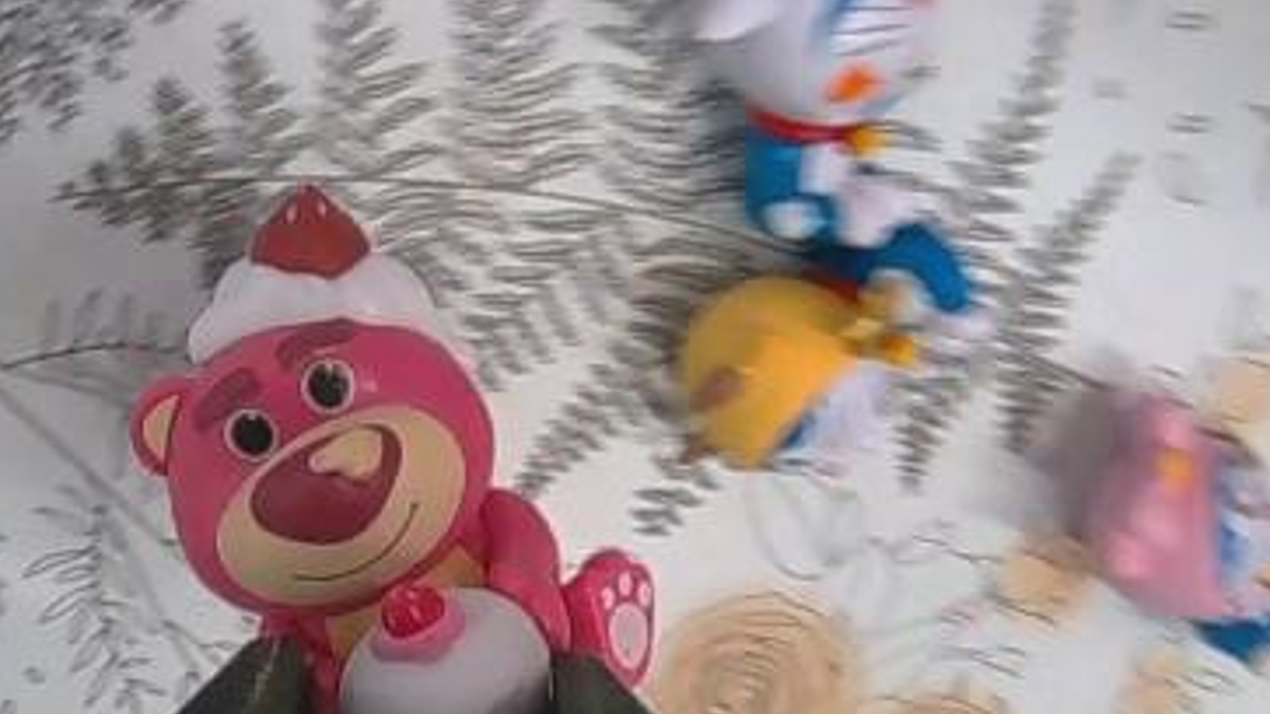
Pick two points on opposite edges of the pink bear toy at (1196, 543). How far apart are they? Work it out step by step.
True size: about 2.9 cm
Endpoints: (1158, 611), (1251, 450)
Apparent size = sqrt((1251 - 1158)^2 + (611 - 450)^2) = 186 px
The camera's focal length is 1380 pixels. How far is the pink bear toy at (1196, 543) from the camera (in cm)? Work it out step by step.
Distance = focal length * true size / apparent size = 1380 * 2.9 / 186 = 21.5 cm
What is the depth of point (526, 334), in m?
0.205
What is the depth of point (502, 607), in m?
0.141
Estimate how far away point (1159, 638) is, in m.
0.246
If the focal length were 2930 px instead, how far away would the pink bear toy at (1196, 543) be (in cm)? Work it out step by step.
Distance = focal length * true size / apparent size = 2930 * 2.9 / 186 = 45.7 cm
